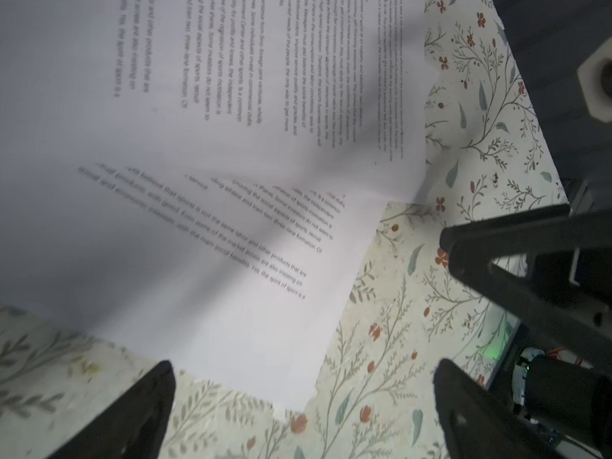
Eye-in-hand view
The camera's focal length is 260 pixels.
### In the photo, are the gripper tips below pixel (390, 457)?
Nope

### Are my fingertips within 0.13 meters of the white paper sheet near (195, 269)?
Yep

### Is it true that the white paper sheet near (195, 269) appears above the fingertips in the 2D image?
Yep

